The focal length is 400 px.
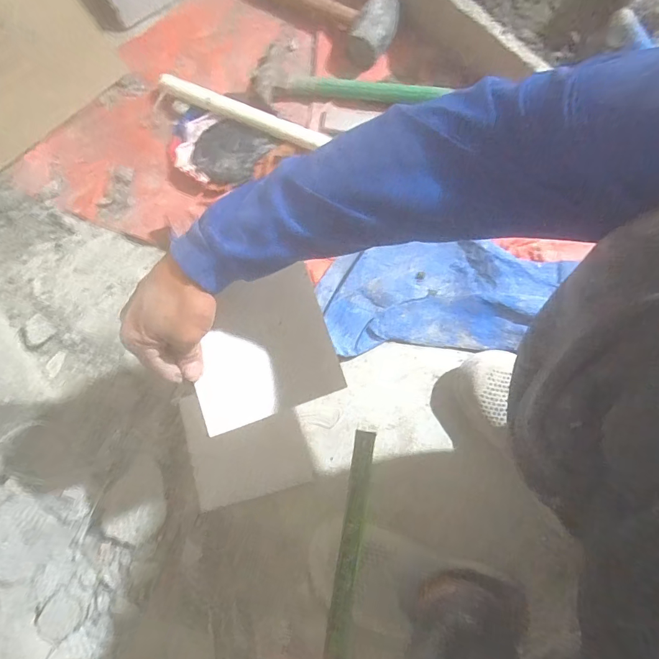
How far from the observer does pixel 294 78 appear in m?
0.633

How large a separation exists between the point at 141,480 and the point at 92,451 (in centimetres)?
7.5

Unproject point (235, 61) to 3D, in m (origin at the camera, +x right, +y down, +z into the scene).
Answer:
(-0.154, -0.439, 0.661)

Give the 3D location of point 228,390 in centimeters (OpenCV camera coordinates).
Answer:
(-9.5, 5.7, 37.8)

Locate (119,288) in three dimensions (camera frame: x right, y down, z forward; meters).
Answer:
(-0.300, -0.058, 0.578)

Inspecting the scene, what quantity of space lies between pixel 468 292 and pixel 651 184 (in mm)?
344

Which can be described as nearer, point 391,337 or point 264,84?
point 391,337

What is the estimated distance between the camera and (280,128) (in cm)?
60.2

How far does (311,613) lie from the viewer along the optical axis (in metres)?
0.497

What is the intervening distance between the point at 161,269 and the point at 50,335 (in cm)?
35.1

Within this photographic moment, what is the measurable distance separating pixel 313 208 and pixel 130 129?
0.486 metres

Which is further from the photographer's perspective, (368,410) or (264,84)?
(264,84)

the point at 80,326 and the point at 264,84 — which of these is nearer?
the point at 80,326

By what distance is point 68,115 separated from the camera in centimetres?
61.7

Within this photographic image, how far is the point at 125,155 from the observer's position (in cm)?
61.0

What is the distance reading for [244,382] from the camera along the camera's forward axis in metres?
0.386

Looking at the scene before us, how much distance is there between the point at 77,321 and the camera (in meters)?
0.564

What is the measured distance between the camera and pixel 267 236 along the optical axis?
303mm

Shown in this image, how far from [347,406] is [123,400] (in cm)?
30.4

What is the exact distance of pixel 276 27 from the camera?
0.661 meters

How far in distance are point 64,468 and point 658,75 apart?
2.213 feet
